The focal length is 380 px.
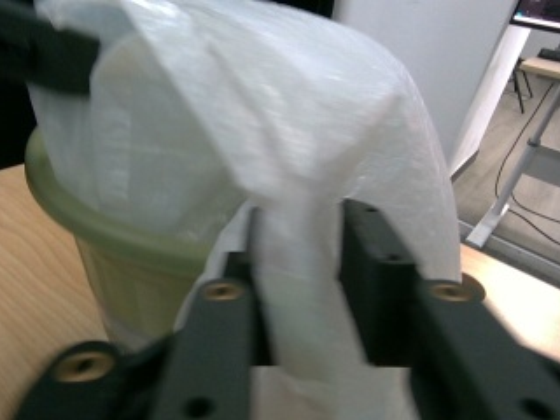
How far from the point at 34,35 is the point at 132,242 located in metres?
0.07

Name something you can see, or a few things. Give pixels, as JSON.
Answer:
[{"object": "bucket", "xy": [146, 263]}, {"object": "bag", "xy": [300, 230]}]

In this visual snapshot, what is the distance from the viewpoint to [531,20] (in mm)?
1441

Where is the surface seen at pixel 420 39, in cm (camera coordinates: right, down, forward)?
(59.9, -72.7, 161.3)

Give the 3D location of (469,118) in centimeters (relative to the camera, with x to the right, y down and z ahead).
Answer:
(85.8, -41.6, 171.5)

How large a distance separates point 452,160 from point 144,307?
1.88 meters

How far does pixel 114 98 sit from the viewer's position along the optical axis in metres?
0.13

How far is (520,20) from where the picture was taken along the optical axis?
145.5cm

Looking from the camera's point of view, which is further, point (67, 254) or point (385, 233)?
point (67, 254)

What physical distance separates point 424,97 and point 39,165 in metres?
1.77

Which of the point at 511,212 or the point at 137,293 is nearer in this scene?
the point at 137,293

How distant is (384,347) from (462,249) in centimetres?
48.0

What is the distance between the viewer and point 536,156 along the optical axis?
1615 mm

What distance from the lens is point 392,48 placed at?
1687 mm

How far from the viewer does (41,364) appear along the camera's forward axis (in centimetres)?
29.5

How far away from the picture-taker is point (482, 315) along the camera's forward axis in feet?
0.20

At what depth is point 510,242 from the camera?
165.4cm

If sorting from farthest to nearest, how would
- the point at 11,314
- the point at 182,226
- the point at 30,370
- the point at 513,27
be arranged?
the point at 513,27 → the point at 11,314 → the point at 30,370 → the point at 182,226
